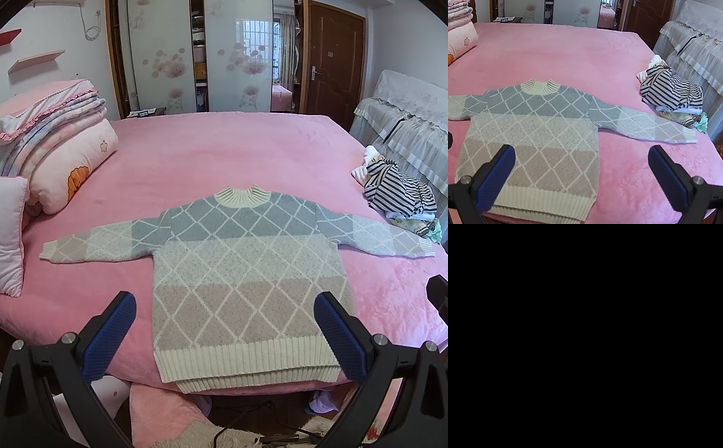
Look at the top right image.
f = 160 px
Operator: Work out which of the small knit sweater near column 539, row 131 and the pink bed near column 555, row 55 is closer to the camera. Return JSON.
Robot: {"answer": "small knit sweater"}
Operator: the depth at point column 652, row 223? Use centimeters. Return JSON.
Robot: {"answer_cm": 33.1}
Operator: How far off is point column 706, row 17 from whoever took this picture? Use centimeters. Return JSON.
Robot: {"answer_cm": 109.3}
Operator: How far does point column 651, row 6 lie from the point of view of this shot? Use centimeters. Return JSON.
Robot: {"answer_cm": 227.4}
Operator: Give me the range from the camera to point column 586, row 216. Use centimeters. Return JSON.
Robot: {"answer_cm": 33.3}
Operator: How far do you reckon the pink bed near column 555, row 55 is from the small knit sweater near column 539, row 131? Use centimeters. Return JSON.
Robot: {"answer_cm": 59.1}
